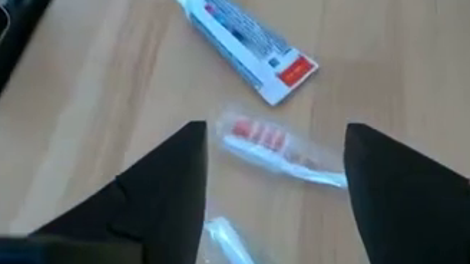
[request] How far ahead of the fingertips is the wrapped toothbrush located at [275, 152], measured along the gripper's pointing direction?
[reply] 9.5 centimeters
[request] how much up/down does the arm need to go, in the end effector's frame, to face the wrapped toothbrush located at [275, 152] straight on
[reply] down: 6.1 centimeters
